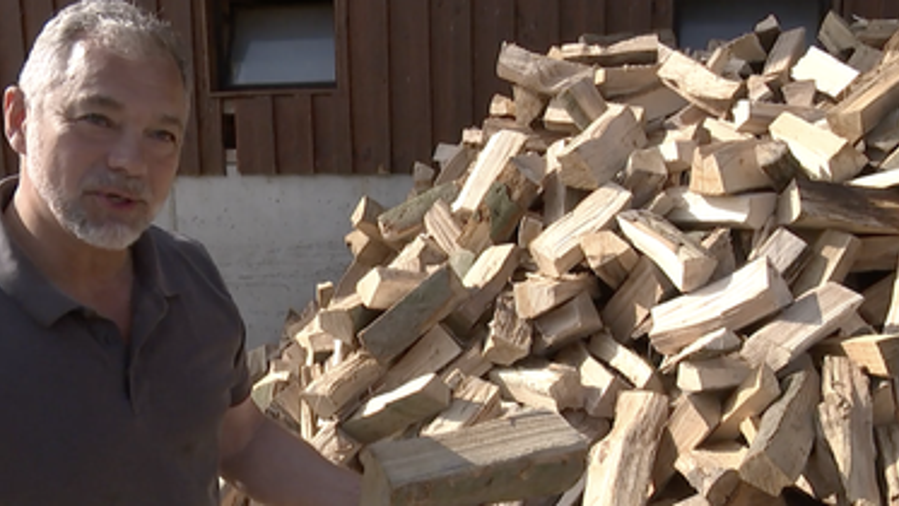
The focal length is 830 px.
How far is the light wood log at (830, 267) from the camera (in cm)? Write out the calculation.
Edge pixels: (834, 230), (799, 295)
Physical span ≈ 26.1 cm
Span in the image = √((834 − 799)² + (295 − 230)²) = 74 px
Distance = focal length × physical span ÷ span in the image = 830 × 26.1 ÷ 74 = 292.7 cm
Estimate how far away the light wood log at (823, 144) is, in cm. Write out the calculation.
Edge pixels: (779, 114), (850, 178)
Physical span ≈ 35.8 cm
Span in the image = √((850 − 779)² + (178 − 114)²) = 96 px
Distance = focal length × physical span ÷ span in the image = 830 × 35.8 ÷ 96 = 309.5 cm
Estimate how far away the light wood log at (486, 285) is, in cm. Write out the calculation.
Edge pixels: (512, 243), (452, 330)
Physical span ≈ 40.9 cm
Span in the image = √((512 − 452)² + (330 − 243)²) = 106 px
Distance = focal length × physical span ÷ span in the image = 830 × 40.9 ÷ 106 = 320.3 cm
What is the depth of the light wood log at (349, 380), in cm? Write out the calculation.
Edge pixels: (311, 409), (375, 358)
Physical span ≈ 30.7 cm
Span in the image = √((375 − 311)² + (409 − 358)²) = 82 px
Distance = focal length × physical span ÷ span in the image = 830 × 30.7 ÷ 82 = 310.7 cm
